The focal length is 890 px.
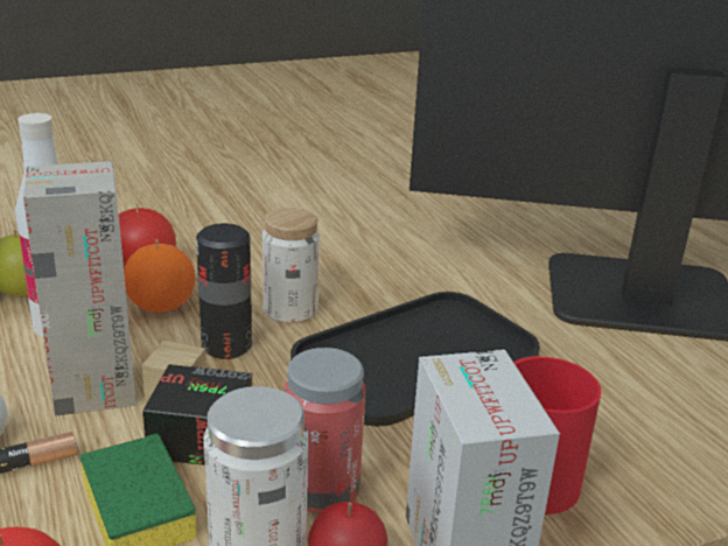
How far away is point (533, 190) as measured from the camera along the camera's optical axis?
40.32 inches

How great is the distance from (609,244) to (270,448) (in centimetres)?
74.9

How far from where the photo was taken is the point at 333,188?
4.359ft

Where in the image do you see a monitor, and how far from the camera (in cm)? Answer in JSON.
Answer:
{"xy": [592, 135], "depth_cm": 98.5}

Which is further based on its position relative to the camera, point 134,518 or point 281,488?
point 134,518

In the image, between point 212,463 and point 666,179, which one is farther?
point 666,179

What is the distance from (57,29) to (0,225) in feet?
2.307

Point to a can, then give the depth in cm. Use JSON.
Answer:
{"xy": [224, 289], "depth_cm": 87.2}

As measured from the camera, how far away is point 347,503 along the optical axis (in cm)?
66.2

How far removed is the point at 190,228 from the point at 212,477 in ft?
2.068

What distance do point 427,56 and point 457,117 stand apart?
76mm

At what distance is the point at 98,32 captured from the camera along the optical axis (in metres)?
1.759

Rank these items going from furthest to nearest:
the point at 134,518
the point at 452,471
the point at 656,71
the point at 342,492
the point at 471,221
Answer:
the point at 471,221 → the point at 656,71 → the point at 342,492 → the point at 134,518 → the point at 452,471

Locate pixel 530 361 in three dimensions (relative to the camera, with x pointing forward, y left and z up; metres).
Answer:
(0.752, -0.141, -0.074)

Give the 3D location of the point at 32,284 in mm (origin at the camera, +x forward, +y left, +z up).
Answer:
(910, 340, -11)

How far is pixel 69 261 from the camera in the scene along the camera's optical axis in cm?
75.4

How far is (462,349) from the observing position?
37.30 inches

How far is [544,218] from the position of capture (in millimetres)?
1265

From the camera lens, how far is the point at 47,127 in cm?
85.0

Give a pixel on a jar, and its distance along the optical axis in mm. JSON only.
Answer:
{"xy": [330, 422], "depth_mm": 676}
